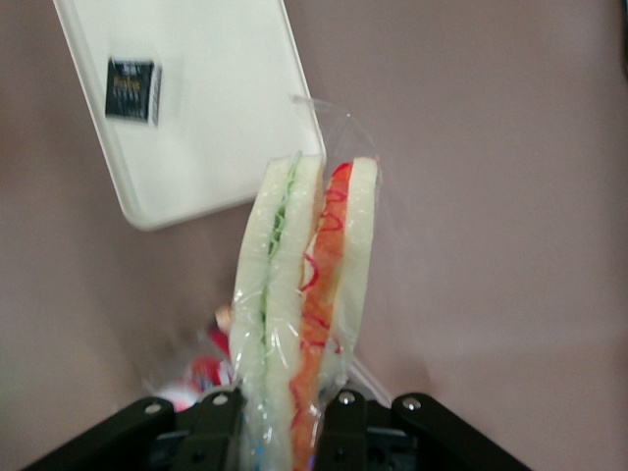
Where in the image do you see the sandwich, and how far from the camera (in inches)?
(x=305, y=295), 5.3 inches
